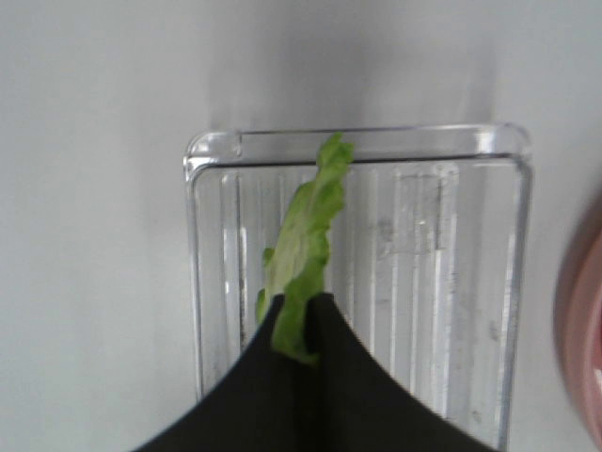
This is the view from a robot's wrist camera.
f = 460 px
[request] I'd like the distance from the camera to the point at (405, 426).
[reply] 2.5 inches.
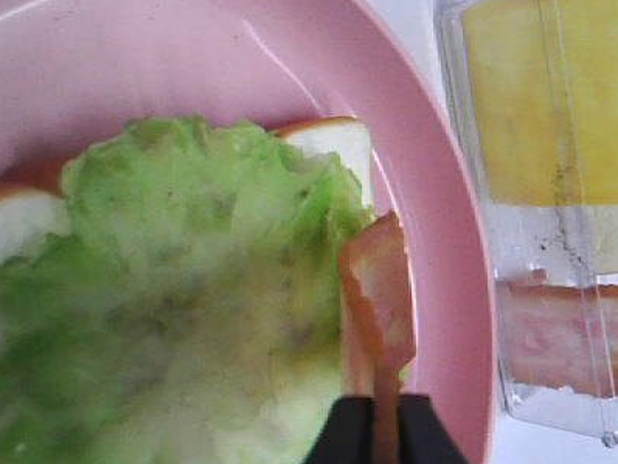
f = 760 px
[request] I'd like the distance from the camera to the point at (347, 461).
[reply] 3.7 inches.
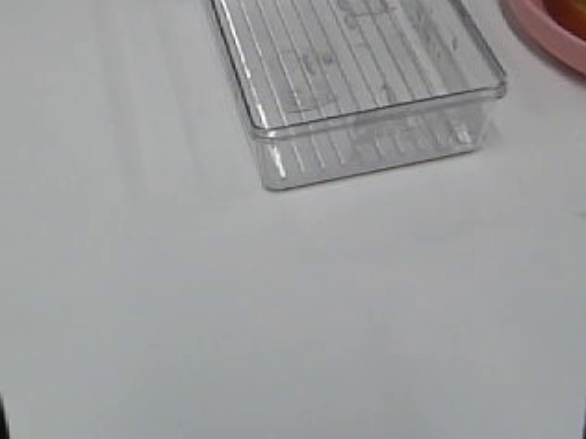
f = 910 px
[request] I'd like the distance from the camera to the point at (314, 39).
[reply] 21.8 inches.
